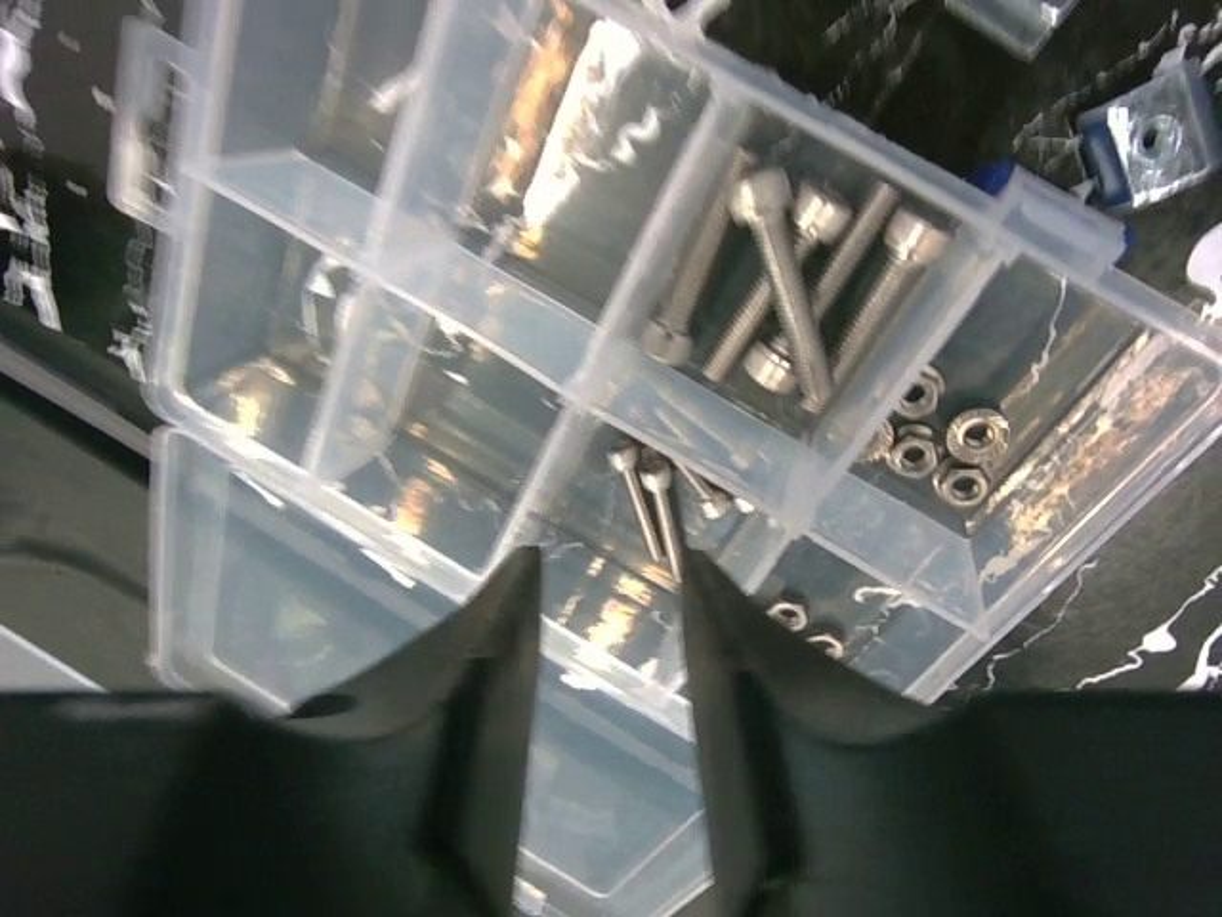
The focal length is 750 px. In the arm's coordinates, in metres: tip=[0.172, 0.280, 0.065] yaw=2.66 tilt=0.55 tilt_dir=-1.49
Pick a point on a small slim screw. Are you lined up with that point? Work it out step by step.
Small slim screw: at (913, 239)
Spot straight below the gripper: (666, 474)
Offset right in the image ≈ 0.050 m
Offset up in the image ≈ 0.059 m
Image right, in the arm's axes = (cos(yaw), sin(yaw)) = (cos(2.66), sin(2.66)) = (-0.886, 0.463)
Image up, in the arm's axes = (-sin(yaw), cos(yaw)) = (-0.463, -0.886)
Move = offset right × image right + offset up × image up = 0.050 × (-0.886, 0.463) + 0.059 × (-0.463, -0.886) = (-0.072, -0.029) m
Target = tip + move = (0.172, 0.280) + (-0.072, -0.029) = (0.100, 0.251) m
Length of the move = √((-0.072)² + (-0.029)²) = 0.078 m
Lined up (within 0.02 m)? 0.078 ≥ 0.02, so no
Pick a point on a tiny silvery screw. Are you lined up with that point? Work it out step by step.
Tiny silvery screw: at (760, 199)
Spot straight below the gripper: (666, 474)
Offset right in the image ≈ 0.022 m
Offset up in the image ≈ 0.067 m
Image right, in the arm's axes = (cos(yaw), sin(yaw)) = (cos(2.66), sin(2.66)) = (-0.886, 0.463)
Image up, in the arm's axes = (-sin(yaw), cos(yaw)) = (-0.463, -0.886)
Move = offset right × image right + offset up × image up = 0.022 × (-0.886, 0.463) + 0.067 × (-0.463, -0.886) = (-0.051, -0.049) m
Target = tip + move = (0.172, 0.280) + (-0.051, -0.049) = (0.121, 0.231) m
Length of the move = √((-0.051)² + (-0.049)²) = 0.071 m
Lined up (within 0.02 m)? 0.071 ≥ 0.02, so no
